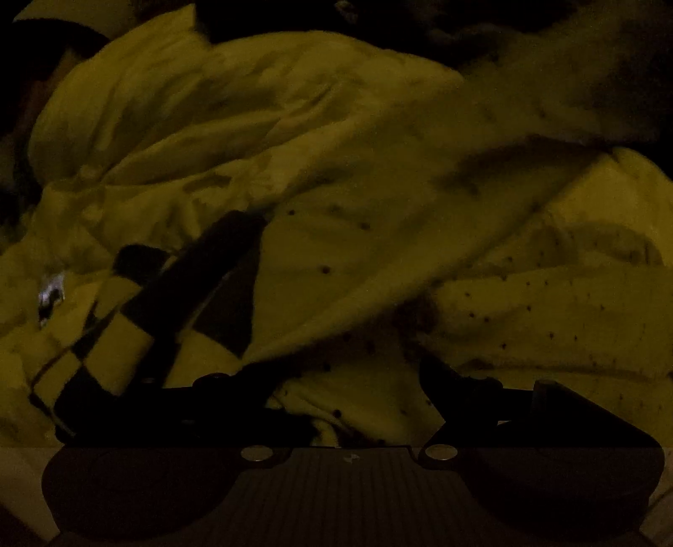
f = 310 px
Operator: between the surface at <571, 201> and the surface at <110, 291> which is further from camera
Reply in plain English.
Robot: Probably the surface at <571, 201>.
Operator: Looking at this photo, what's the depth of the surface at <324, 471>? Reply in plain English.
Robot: The camera is 5 centimetres from the surface at <324, 471>.
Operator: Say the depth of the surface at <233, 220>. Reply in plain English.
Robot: That's 23 centimetres.
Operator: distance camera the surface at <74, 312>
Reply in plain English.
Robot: It's about 24 centimetres away.
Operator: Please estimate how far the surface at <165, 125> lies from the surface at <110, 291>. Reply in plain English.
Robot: About 26 centimetres apart.
